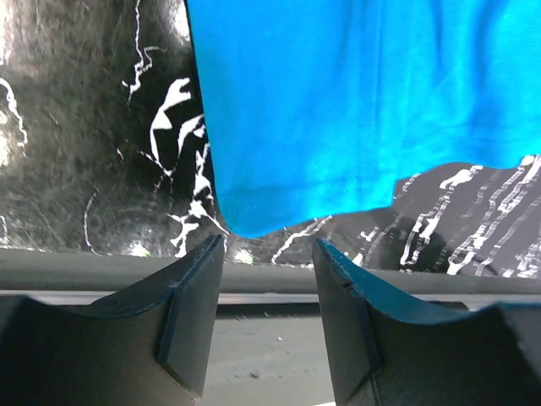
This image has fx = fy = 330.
Input: From the camera's viewpoint, is the surface at (134, 64) closer in than the surface at (430, 288)? Yes or no?
Output: yes
Input: Is the surface at (303, 61) more distant from the camera than 0.074 metres? Yes or no?
Output: yes
Input: what's the gap in depth from the surface at (201, 381) to the surface at (525, 186)
Output: 0.125 metres
Input: Which one is more distant from the lens: the surface at (188, 306) or the surface at (316, 58)?
Output: the surface at (316, 58)
Input: How far off is the surface at (430, 288) from the surface at (201, 381)?
Output: 0.220 metres
